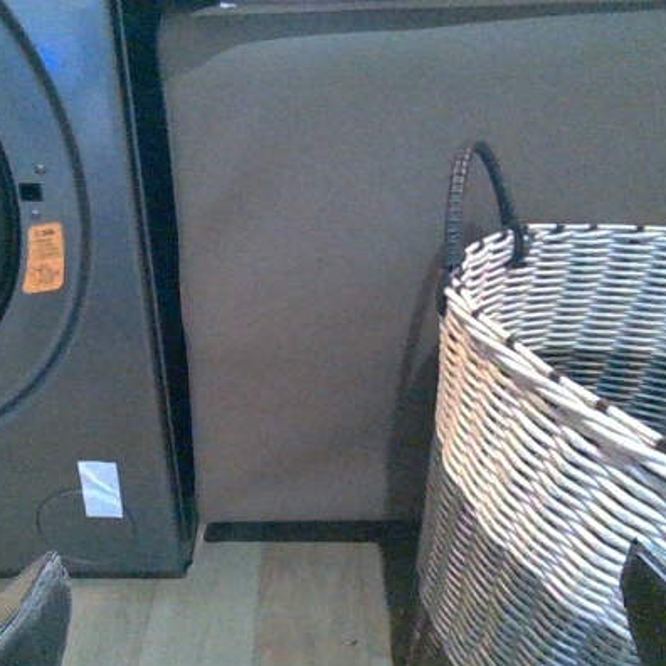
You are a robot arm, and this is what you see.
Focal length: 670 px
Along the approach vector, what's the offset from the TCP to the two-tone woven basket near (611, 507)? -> 19.8 cm more.
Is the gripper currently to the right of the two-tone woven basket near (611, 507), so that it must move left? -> No
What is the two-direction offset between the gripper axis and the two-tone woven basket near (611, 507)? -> Go 16.5 cm to the right and 14.5 cm down.
